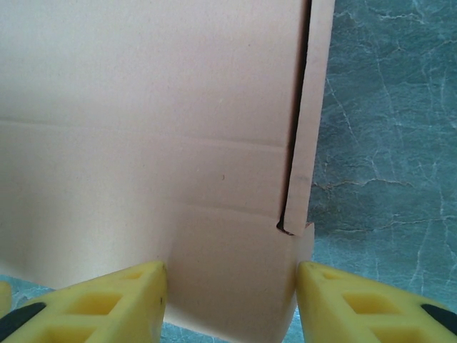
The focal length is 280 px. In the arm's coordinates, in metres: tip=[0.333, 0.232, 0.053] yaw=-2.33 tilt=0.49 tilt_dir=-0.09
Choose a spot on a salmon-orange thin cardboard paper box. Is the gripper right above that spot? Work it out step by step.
Salmon-orange thin cardboard paper box: at (159, 136)
Spot straight below the gripper: (232, 274)
Gap right in the image ≈ -0.024 m
Gap up in the image ≈ 0.046 m
Image right, in the arm's axes = (cos(yaw), sin(yaw)) = (cos(-2.33), sin(-2.33)) = (-0.688, -0.725)
Image up, in the arm's axes = (-sin(yaw), cos(yaw)) = (0.725, -0.688)
Move = gap right × image right + gap up × image up = -0.024 × (-0.688, -0.725) + 0.046 × (0.725, -0.688) = (0.050, -0.014) m
Goal = tip + move = (0.333, 0.232) + (0.050, -0.014) = (0.383, 0.218) m
Distance to move = √(0.050² + (-0.014)²) = 0.052 m
Lined up (within 0.02 m)? 0.052 ≥ 0.02, so no
